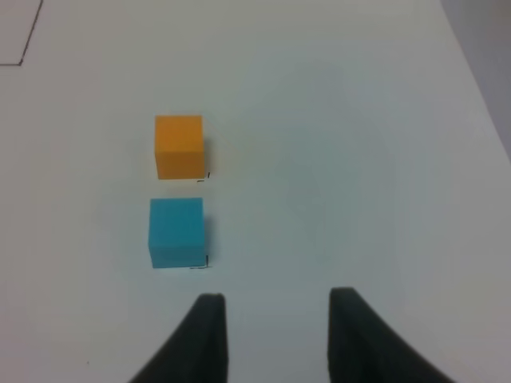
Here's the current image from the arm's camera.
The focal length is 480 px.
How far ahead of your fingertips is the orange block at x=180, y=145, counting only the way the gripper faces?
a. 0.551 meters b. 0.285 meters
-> b. 0.285 meters
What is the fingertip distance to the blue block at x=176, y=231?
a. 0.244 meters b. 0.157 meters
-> a. 0.244 meters
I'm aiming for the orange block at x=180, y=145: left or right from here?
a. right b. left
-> b. left
